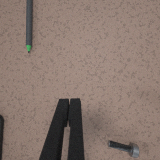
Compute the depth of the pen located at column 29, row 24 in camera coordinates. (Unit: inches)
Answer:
approx. 6.1 inches
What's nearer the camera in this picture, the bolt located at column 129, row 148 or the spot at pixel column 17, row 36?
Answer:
the bolt located at column 129, row 148
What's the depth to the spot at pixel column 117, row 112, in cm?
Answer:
approx. 15.0 centimetres
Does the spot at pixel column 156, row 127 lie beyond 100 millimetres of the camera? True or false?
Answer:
true
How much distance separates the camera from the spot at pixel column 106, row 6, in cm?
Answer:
approx. 15.4 centimetres
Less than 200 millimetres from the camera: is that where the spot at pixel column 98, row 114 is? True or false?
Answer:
true
